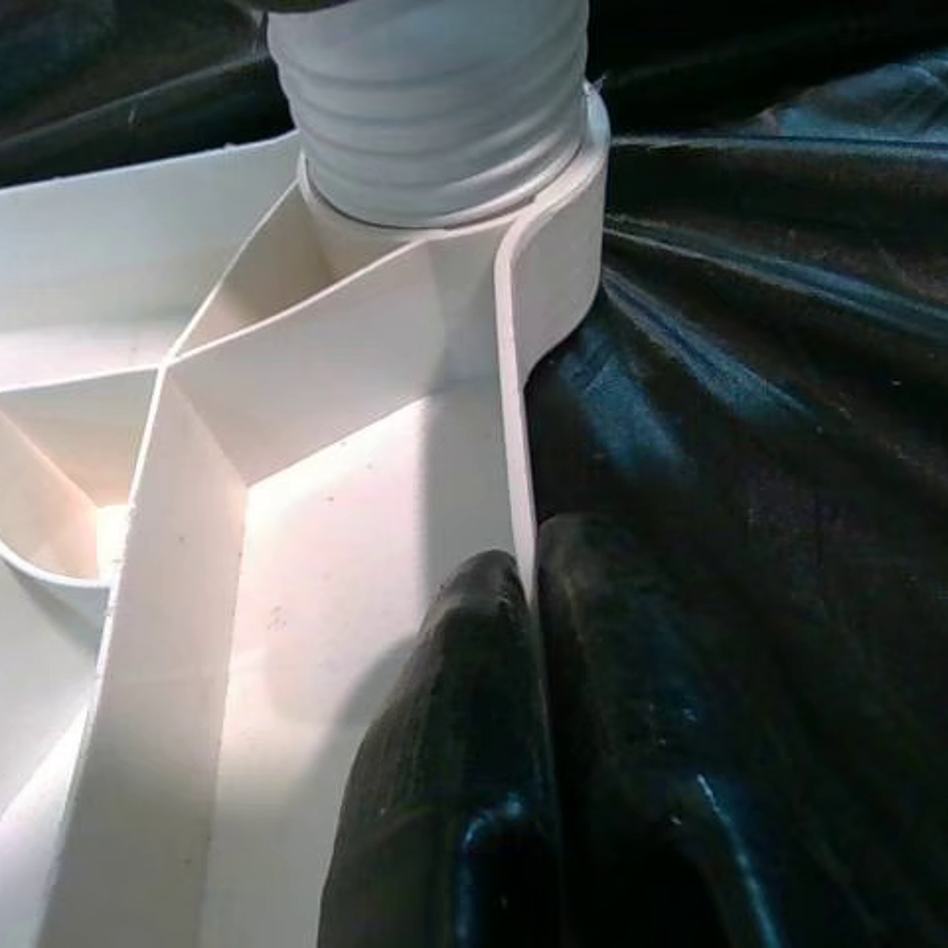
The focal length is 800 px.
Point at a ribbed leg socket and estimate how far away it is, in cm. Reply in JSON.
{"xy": [435, 107], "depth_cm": 11.2}
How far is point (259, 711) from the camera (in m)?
0.128
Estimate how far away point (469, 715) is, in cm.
6.2
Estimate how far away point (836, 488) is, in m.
0.129
